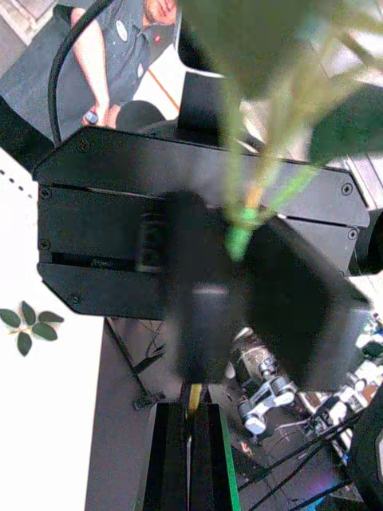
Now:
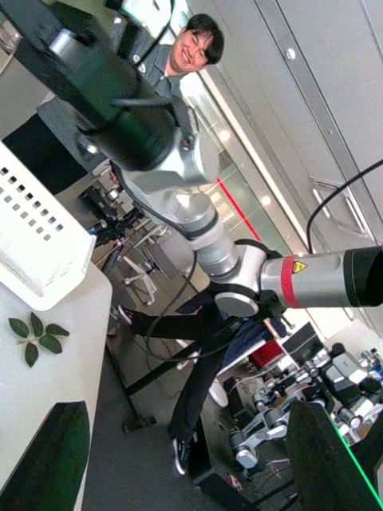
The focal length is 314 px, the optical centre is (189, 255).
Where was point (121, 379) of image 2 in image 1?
[128, 359]
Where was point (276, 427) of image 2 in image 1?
[282, 394]
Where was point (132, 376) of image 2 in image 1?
[138, 355]
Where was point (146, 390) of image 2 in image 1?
[153, 368]
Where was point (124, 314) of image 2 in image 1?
hidden
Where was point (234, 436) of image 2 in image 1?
[243, 405]
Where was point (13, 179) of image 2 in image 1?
out of view
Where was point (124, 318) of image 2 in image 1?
hidden
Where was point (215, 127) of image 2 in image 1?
hidden
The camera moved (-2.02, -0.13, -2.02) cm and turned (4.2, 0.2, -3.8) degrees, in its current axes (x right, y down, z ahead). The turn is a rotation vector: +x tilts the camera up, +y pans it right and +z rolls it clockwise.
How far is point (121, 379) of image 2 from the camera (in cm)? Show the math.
Same point in image 1: (128, 359)
Lens distortion: small
With the camera's turn undone = (128, 359) rotated by (-4.2, -0.2, 3.8) degrees = (117, 381)
Disparity in x = 117 - 121 = -4 px, too small to triangulate
Estimated depth ≈ 216.1 cm
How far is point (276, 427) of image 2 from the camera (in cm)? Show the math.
Same point in image 1: (282, 394)
Lens distortion: small
With the camera's turn undone = (282, 394) rotated by (-4.2, -0.2, 3.8) degrees = (274, 428)
Disparity in x = 274 - 276 = -2 px, too small to triangulate
Estimated depth ≈ 226.7 cm
